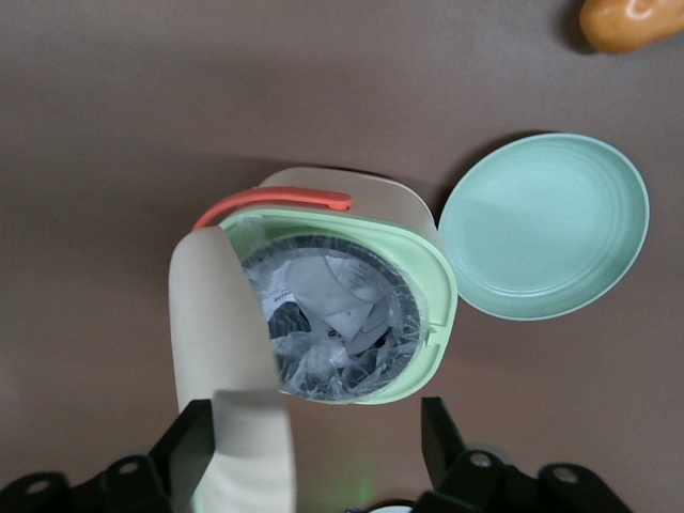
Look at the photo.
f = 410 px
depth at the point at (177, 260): 21.6 cm.
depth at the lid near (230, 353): 16.4 cm.
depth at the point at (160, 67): 38.8 cm.
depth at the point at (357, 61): 37.2 cm.
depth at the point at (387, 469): 61.3 cm.
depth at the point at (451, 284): 27.7 cm.
